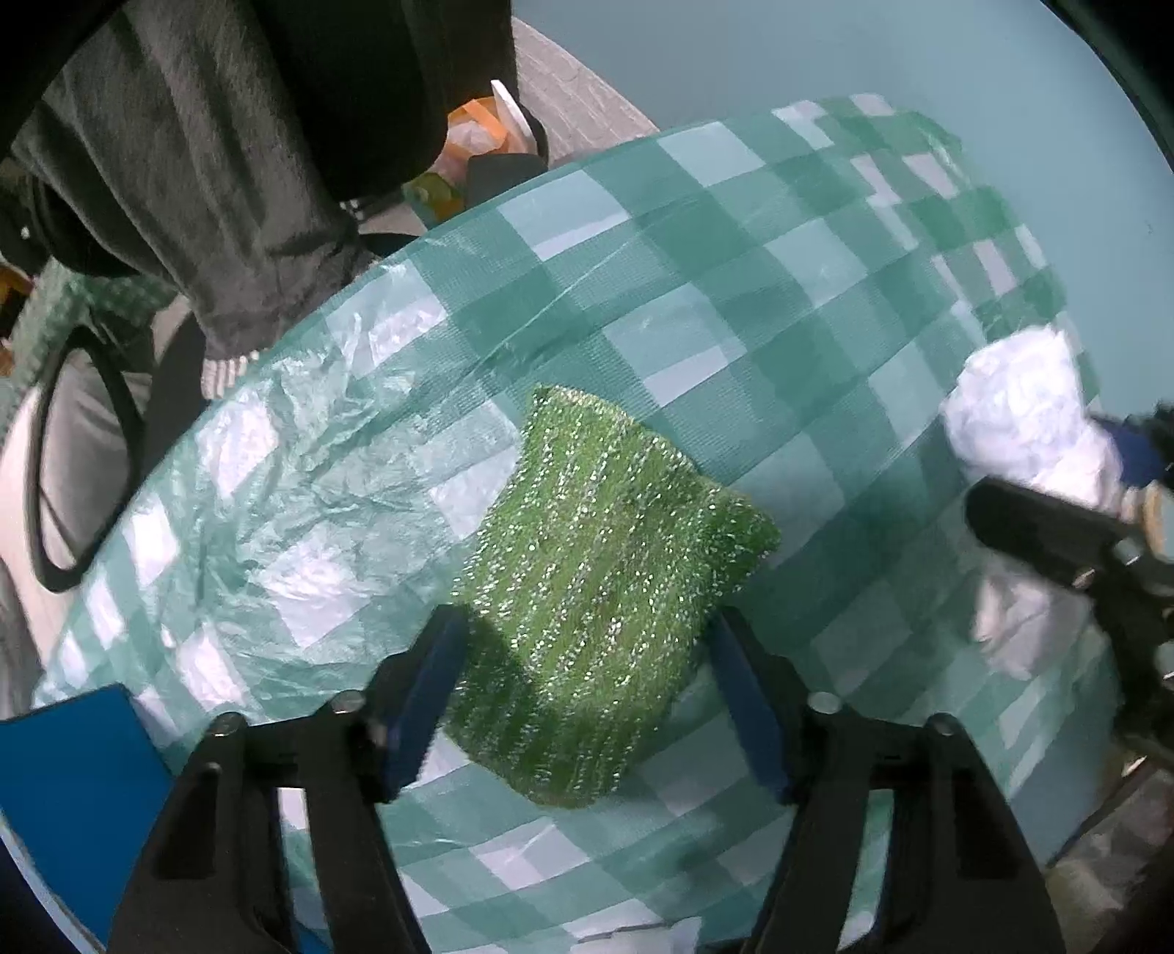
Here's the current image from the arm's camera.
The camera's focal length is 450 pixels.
width check, the green knitted scrubber vs 20 cm: is it wider
(yes/no)
Answer: no
Guess how far the green knitted scrubber is from the lens.
Answer: about 11.1 cm
